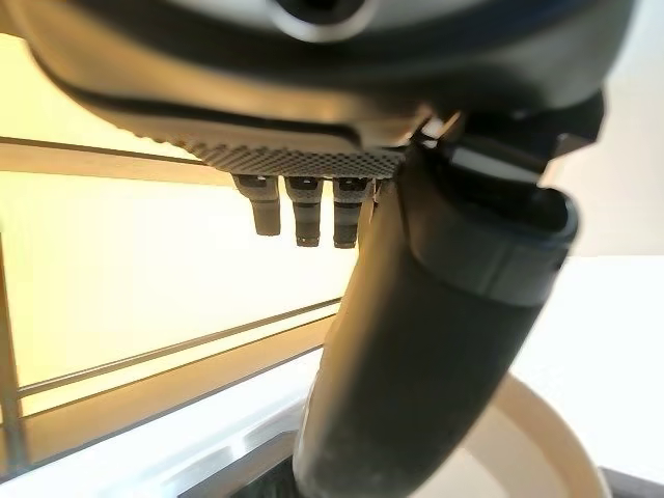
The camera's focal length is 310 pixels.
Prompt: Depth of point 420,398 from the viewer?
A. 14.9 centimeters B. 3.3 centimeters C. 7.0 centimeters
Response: C

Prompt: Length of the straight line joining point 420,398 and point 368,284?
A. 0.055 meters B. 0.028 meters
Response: B

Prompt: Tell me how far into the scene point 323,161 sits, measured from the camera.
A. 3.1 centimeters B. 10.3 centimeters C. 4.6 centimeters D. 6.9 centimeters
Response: D

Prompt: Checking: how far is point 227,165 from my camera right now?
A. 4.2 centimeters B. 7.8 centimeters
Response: B

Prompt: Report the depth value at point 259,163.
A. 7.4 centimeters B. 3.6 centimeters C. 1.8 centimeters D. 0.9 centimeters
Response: A

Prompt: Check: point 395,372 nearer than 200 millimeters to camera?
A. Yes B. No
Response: A

